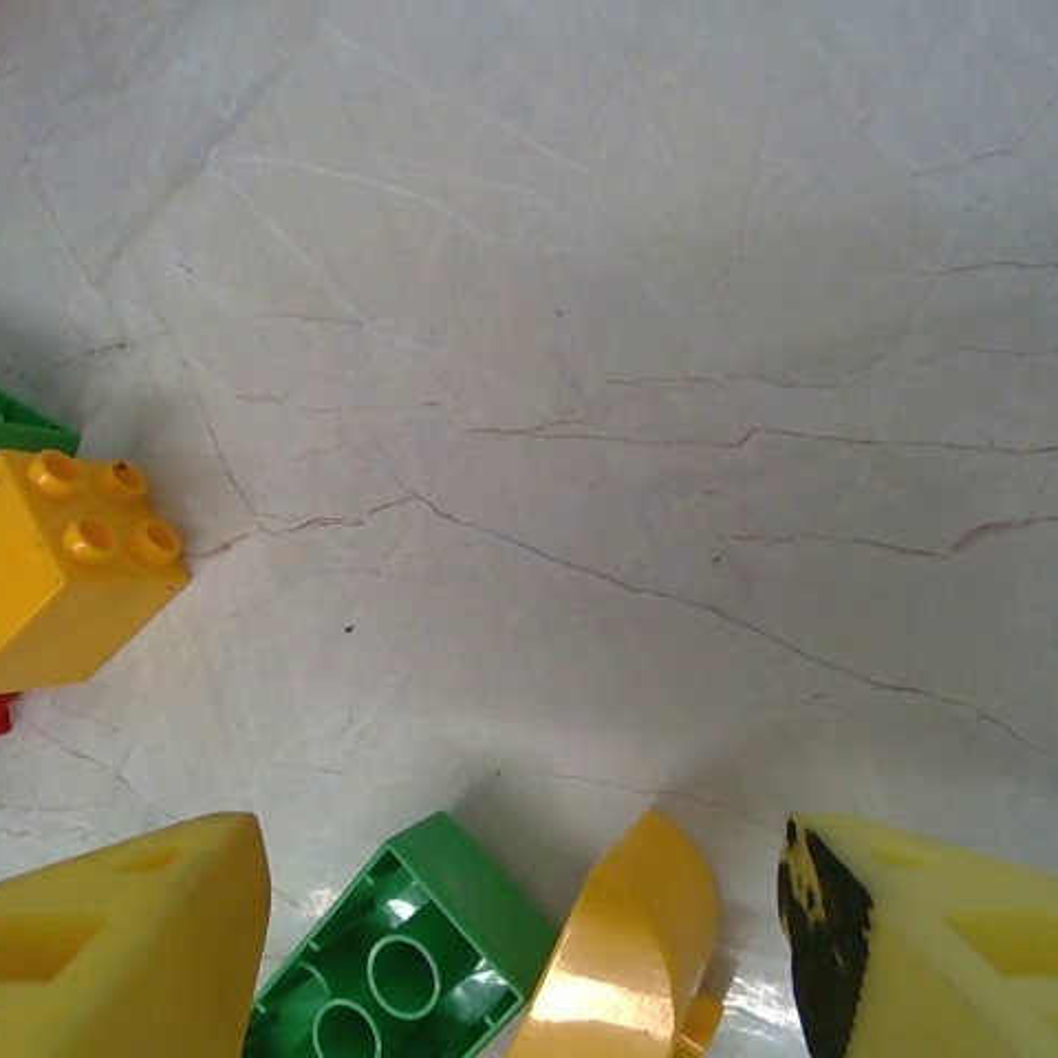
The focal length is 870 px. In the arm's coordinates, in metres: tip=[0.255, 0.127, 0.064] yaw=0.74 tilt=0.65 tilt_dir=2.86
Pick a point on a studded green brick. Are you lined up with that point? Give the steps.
Studded green brick: pixel (391, 955)
Where the gripper would land if lowered vertically: (640, 769)
Error right in the picture ≈ -0.038 m
Error up in the picture ≈ -0.029 m
Picture right, in the arm's axes = (cos(yaw), sin(yaw)) = (cos(0.74), sin(0.74)) = (0.738, 0.674)
Picture up, in the arm's axes = (-sin(yaw), cos(yaw)) = (-0.674, 0.738)
Move = error right · picture right + error up · picture up = -0.038 · (0.738, 0.674) + (-0.029) · (-0.674, 0.738) = (-0.008, -0.047) m
New position = tip + move = (0.255, 0.127) + (-0.008, -0.047) = (0.247, 0.080) m
Length of the move = √((-0.008)² + (-0.047)²) = 0.048 m
Lined up (within 0.02 m)? 0.048 ≥ 0.02, so no
